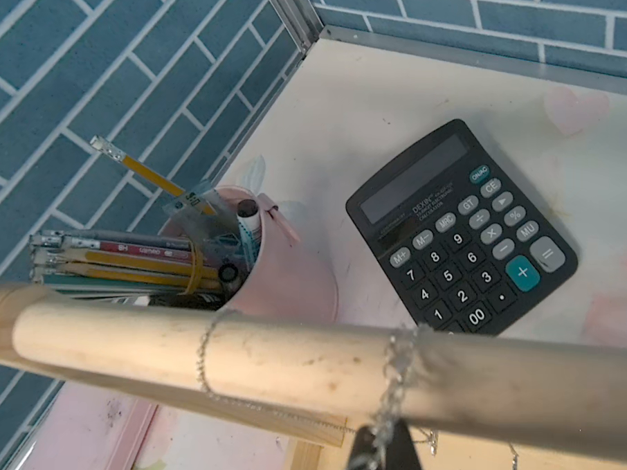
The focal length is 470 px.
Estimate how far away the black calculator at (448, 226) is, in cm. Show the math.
True size ≈ 14.5 cm
Endpoints: (395, 158), (518, 317)
Size in pixels = √((518 - 395)² + (317 - 158)²) = 201 px
Depth = focal length · true size / size in pixels = 470 · 14.5 / 201 = 33.9 cm
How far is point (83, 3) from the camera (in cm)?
41.2
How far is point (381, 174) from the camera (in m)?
0.38
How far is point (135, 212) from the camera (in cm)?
50.6
